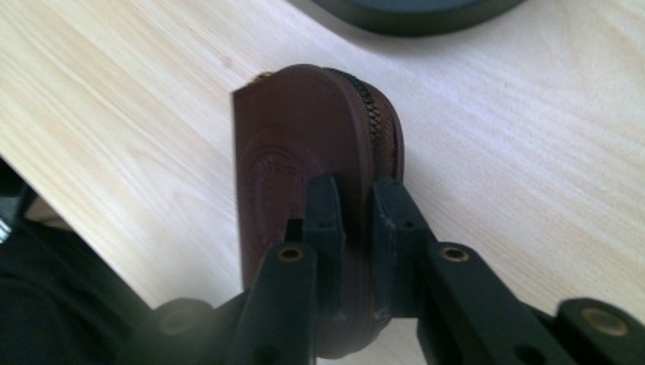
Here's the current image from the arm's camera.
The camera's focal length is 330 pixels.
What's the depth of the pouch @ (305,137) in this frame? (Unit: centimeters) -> 12.4 cm
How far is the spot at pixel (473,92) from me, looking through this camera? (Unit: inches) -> 5.9 in
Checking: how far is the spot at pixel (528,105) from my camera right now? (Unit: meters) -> 0.145 m
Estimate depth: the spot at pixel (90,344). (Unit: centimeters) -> 24.9 cm
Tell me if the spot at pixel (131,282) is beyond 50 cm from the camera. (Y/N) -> N
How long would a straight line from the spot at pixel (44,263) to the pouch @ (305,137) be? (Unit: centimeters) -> 28.3 cm
